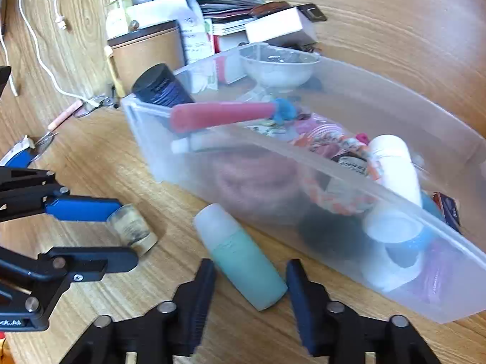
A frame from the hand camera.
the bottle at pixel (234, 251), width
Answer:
about 2.4 centimetres
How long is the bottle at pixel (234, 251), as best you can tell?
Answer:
about 6.8 centimetres
